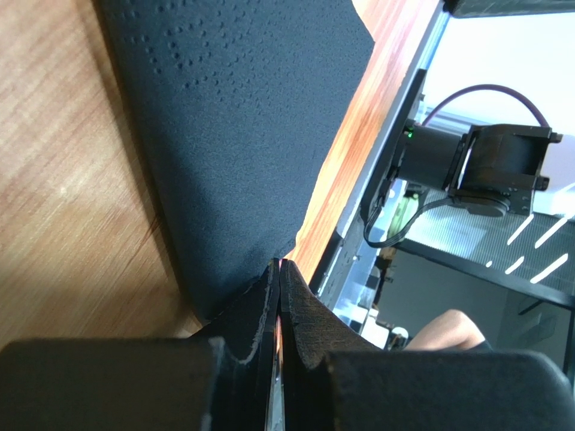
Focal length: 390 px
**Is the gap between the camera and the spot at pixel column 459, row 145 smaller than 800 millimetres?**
Yes

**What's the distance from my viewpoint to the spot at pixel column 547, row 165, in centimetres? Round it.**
Looks like 35 centimetres.

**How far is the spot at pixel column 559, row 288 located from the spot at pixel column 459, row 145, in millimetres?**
The distance is about 4405 millimetres.

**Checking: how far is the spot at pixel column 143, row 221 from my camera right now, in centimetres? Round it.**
It's about 8 centimetres away.

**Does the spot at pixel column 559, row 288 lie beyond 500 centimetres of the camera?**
No

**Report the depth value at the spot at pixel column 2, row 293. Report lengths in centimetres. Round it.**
Depth: 6 centimetres.

